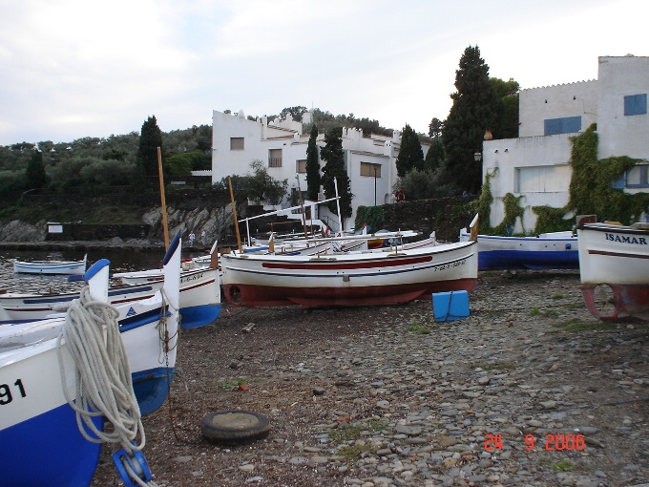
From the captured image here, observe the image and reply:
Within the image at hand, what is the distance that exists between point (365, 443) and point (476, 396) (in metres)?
1.78

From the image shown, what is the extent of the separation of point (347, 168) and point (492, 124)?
13267 millimetres

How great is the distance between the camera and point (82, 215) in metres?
56.9

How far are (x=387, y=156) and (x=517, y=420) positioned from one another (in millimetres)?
42232

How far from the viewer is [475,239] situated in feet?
51.8

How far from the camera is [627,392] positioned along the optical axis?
654cm

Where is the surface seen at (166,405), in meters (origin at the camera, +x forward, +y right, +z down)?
(7.69, -2.06, 2.11)

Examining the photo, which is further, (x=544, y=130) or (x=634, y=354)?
(x=544, y=130)

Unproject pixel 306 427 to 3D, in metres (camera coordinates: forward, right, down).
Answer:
(6.63, -0.20, 2.07)

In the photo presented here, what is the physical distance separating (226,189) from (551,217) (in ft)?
102

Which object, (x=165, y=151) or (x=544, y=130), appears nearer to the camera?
(x=544, y=130)

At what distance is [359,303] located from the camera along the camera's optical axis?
15617mm

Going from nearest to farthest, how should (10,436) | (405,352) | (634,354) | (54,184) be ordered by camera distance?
(10,436) < (634,354) < (405,352) < (54,184)

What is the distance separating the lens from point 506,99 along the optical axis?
37.2 m

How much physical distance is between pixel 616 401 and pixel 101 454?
553 centimetres

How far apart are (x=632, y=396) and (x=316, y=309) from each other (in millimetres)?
10435

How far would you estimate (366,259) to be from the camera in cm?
1507

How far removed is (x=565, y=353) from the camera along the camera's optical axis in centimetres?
821

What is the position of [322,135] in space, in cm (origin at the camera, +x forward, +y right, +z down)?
(5094, -21, -937)

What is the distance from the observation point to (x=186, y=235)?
50.3 meters

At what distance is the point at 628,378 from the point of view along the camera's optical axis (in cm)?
696

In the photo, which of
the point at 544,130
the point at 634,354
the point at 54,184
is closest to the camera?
the point at 634,354

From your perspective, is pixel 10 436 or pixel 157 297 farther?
pixel 157 297
